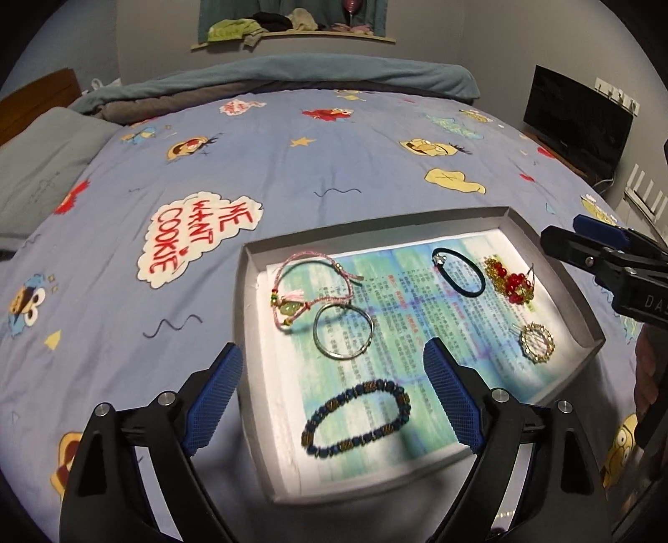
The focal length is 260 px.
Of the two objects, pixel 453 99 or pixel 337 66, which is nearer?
pixel 337 66

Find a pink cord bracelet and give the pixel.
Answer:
(311,287)

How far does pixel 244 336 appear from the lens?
6.42 inches

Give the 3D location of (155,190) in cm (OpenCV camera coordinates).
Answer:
(-28.0, -13.4, 31.7)

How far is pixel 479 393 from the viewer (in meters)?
0.071

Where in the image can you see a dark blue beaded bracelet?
(355, 416)

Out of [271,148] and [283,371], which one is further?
[271,148]

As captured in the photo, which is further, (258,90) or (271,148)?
(258,90)

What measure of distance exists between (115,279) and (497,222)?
0.438 meters

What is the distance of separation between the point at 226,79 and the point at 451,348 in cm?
103.8

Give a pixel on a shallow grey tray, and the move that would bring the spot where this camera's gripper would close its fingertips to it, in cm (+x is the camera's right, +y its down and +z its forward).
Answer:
(246, 334), offset (-5.9, 0.6, 3.6)

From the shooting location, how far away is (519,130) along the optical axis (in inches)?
46.08

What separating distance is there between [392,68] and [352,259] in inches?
40.12

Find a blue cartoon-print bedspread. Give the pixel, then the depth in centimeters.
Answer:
(292, 175), 33.4 centimeters

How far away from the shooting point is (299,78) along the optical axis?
75.9cm

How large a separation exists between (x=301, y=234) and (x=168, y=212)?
0.672 ft

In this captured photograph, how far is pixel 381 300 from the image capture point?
0.673ft

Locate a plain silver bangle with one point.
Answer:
(343,330)

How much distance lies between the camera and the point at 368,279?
218 mm

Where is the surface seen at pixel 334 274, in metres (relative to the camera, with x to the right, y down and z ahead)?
(0.000, -0.001, 0.222)

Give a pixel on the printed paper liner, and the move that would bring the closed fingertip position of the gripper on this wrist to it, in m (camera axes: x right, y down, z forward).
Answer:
(418,309), offset (0.068, -0.007, 0.069)

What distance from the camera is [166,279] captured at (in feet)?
0.691

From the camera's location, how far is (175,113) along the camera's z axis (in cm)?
61.6
